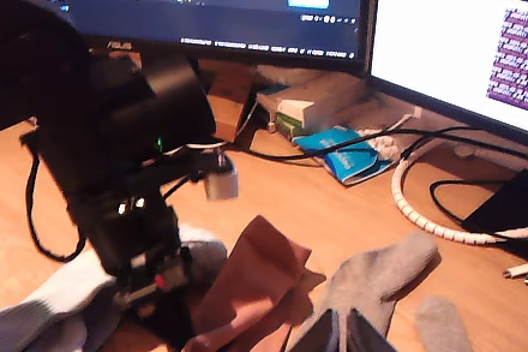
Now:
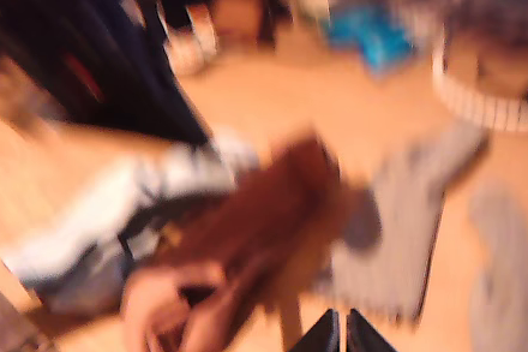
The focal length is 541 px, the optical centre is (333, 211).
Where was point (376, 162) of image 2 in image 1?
[335, 265]
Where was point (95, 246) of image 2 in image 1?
[61, 318]
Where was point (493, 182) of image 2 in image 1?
[439, 293]
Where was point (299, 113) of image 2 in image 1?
[268, 211]
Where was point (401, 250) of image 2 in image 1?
hidden
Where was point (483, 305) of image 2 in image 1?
out of view
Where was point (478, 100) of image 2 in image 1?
[430, 217]
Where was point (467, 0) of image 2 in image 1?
[425, 128]
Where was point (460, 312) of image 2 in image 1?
out of view
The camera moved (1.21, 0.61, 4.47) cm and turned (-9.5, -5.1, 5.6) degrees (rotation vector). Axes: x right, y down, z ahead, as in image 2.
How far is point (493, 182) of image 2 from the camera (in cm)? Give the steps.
Match in image 1: (439, 293)
Lens distortion: small
Without the rotation = (439, 293) rotated by (9.5, 5.1, -5.6) degrees = (492, 190)
Shift in y = 190 - 182 = 8 px, too small to triangulate
Depth by eye ~ 49.4 cm
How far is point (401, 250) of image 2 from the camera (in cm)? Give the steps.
Match in image 1: hidden, so can't triangulate
Depth by eye ~ 44.1 cm
